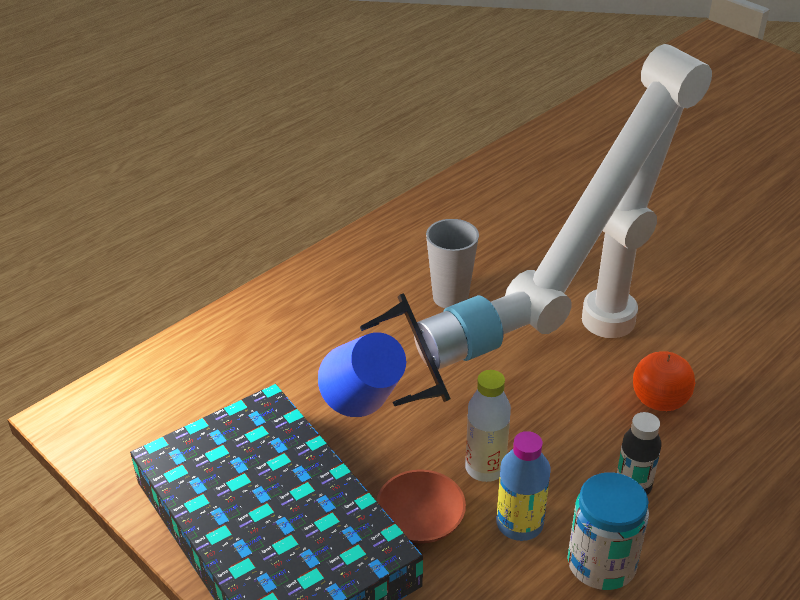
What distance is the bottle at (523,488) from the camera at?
1.2 metres
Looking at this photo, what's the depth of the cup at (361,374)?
1.2 metres
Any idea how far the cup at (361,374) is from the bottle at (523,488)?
0.2 metres
